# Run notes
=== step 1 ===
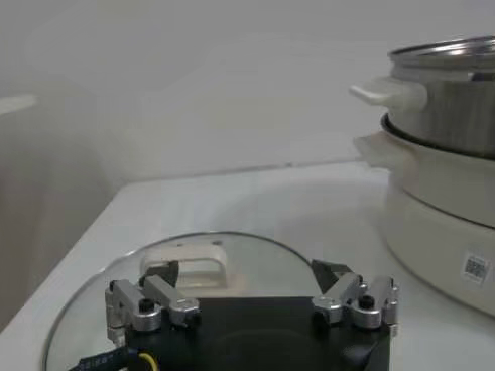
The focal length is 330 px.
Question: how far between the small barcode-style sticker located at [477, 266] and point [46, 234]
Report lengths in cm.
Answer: 82.2 cm.

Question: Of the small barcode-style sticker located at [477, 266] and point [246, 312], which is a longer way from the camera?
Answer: The small barcode-style sticker located at [477, 266].

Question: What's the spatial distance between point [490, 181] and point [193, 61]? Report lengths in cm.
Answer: 51.1 cm.

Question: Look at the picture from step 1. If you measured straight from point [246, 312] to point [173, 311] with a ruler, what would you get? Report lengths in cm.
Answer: 3.4 cm.

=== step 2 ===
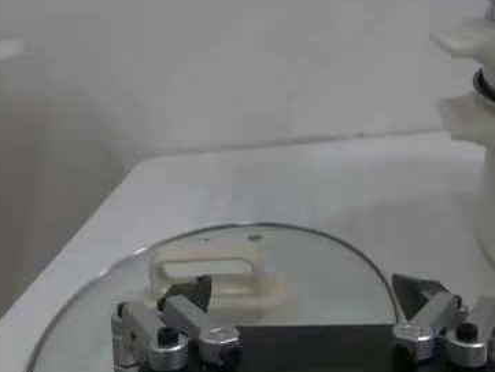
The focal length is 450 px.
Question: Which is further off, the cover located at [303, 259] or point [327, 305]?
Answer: The cover located at [303, 259].

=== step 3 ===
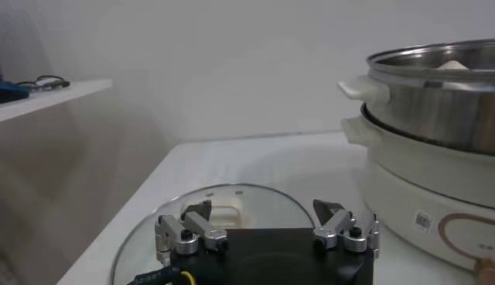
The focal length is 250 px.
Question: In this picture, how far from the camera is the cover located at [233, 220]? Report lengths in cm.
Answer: 34.5 cm.

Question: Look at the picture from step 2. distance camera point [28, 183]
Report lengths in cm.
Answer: 80.3 cm.

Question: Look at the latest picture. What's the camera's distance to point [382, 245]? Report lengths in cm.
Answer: 32.5 cm.

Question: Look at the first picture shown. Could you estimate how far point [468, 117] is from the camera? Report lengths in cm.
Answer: 25.3 cm.

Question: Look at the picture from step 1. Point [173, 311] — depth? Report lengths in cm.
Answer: 14.5 cm.

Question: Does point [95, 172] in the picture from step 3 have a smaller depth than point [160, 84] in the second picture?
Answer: Nope.

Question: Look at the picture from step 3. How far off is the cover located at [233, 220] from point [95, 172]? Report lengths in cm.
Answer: 66.9 cm.

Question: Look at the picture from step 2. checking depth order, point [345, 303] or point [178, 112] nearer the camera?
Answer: Point [345, 303].

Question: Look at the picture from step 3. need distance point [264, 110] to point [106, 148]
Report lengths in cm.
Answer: 50.0 cm.

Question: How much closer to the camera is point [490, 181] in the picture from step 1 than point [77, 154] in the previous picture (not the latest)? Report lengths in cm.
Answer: 51.2 cm.

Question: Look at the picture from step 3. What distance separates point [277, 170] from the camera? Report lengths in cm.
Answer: 54.0 cm.

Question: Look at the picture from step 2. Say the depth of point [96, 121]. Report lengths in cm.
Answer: 73.6 cm.

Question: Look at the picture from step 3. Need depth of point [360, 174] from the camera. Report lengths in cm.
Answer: 48.5 cm.

